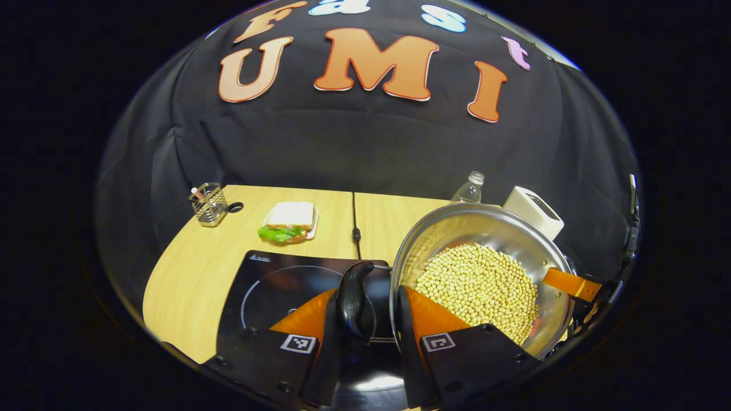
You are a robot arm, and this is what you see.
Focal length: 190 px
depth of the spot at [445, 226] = 0.21 m.
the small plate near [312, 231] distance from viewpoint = 0.40 m.
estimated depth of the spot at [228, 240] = 0.34 m.
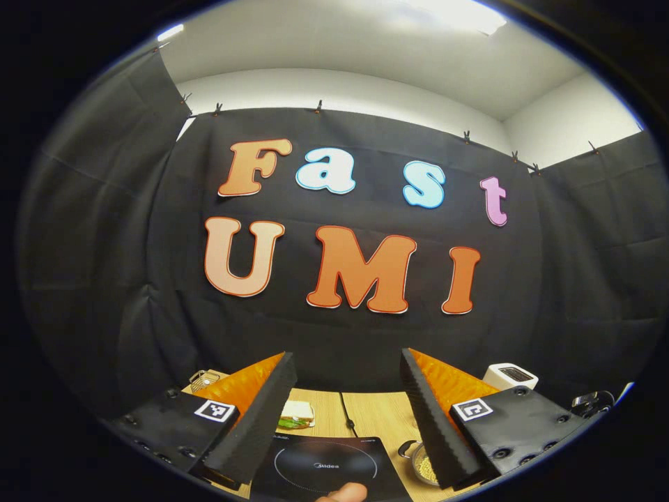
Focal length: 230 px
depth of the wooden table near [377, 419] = 0.47 m.
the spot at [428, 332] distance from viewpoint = 0.71 m.
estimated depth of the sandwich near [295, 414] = 0.44 m.
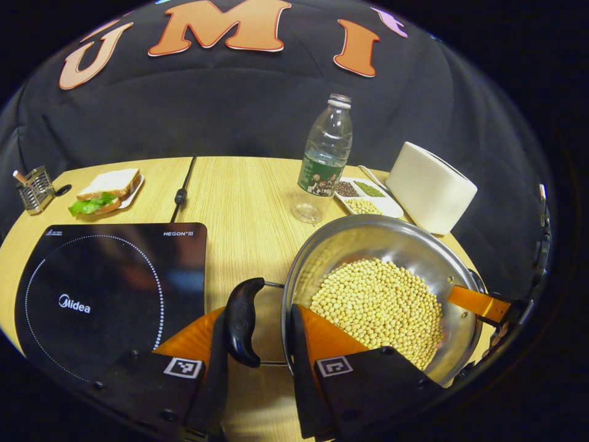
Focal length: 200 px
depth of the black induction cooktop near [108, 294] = 0.10 m.
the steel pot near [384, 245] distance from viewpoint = 0.25 m.
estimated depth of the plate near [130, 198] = 0.25 m.
